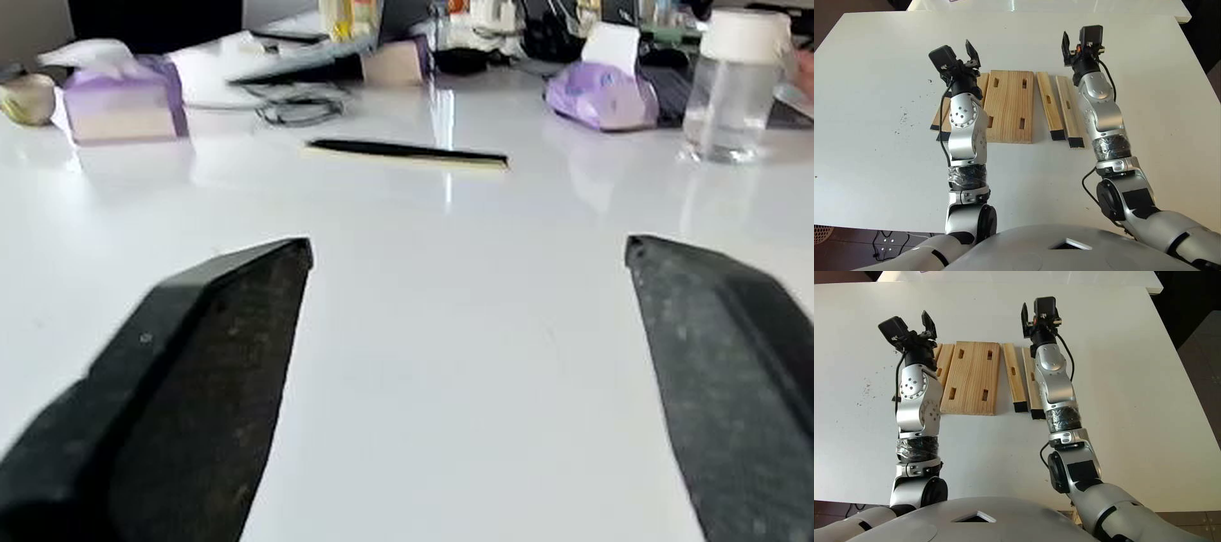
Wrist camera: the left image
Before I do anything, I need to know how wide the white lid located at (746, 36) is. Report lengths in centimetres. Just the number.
5.0
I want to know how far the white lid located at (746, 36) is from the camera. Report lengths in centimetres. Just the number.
54.5
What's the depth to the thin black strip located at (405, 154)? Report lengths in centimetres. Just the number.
57.7
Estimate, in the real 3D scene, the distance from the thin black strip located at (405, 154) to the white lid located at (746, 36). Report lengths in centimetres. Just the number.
36.3
